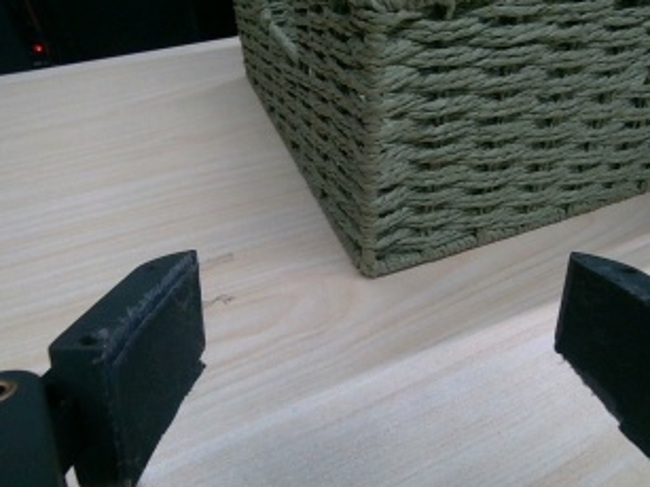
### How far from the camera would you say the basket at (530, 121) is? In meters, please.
0.198

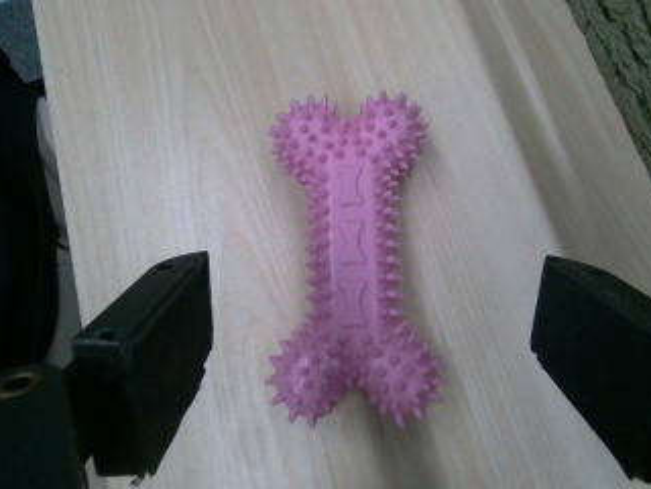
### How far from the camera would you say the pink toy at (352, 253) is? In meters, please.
0.149

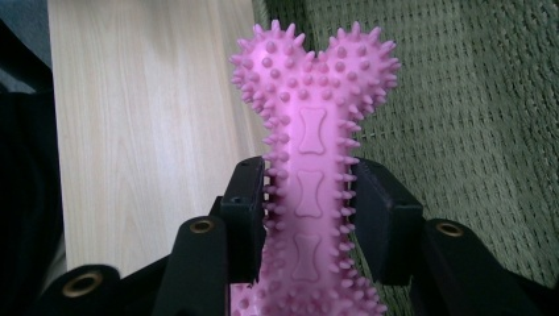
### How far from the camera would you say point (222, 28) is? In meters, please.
0.333

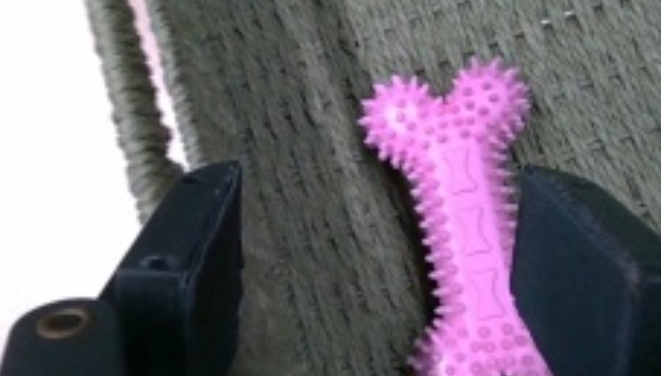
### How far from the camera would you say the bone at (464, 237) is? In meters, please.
0.205

